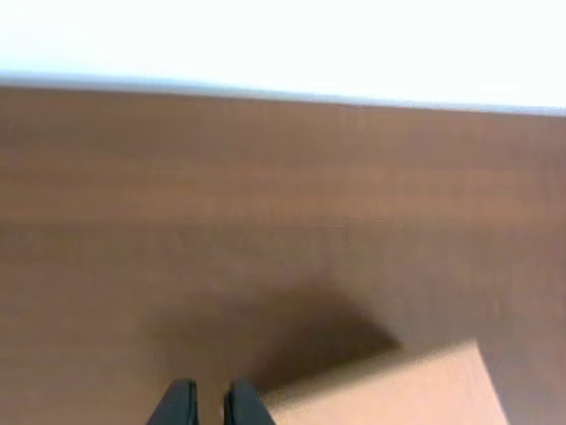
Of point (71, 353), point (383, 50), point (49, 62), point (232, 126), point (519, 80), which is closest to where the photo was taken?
point (71, 353)

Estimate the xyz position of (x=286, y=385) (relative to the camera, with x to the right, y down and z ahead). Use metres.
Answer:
(0.003, 0.163, 0.447)

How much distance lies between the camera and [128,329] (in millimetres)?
424

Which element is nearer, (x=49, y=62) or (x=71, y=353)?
(x=71, y=353)

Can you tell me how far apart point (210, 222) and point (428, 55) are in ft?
0.896

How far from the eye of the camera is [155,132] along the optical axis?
0.496 meters

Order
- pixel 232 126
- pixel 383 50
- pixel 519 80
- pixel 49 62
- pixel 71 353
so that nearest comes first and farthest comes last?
pixel 71 353 → pixel 49 62 → pixel 383 50 → pixel 232 126 → pixel 519 80

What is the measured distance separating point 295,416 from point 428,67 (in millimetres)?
373

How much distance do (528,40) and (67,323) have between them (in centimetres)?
51.1

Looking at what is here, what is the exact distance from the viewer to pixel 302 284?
48.5cm

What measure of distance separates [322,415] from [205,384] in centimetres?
12.7

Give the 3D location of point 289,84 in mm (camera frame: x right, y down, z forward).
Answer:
(5, -137, 527)

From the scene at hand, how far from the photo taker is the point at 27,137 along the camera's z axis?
1.497ft

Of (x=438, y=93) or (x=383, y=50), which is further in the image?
(x=438, y=93)

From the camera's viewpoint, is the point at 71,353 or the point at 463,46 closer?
the point at 71,353

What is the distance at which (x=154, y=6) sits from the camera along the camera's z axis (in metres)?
0.395

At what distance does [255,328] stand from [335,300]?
3.43 inches

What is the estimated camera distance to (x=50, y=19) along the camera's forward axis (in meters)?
0.393

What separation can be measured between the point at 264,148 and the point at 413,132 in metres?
0.182

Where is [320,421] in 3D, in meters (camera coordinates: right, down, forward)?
(0.027, 0.151, 0.346)

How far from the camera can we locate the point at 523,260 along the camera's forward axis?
1.852ft

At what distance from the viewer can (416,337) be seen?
0.499m

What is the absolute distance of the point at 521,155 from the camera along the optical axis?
0.613 meters
